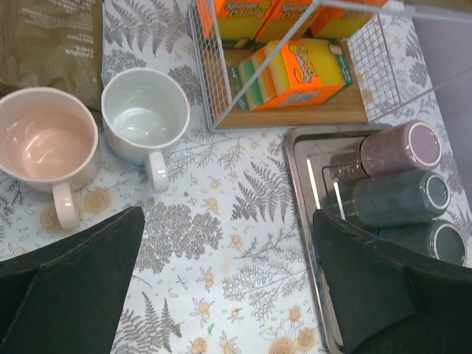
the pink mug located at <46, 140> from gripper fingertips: 28.0 centimetres
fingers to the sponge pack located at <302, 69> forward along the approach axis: 27.8 centimetres
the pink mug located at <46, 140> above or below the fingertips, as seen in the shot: above
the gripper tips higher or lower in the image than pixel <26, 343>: higher
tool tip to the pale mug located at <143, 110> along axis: 22.7 centimetres
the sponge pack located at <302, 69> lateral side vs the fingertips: right
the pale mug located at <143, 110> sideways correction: 11.3 centimetres left
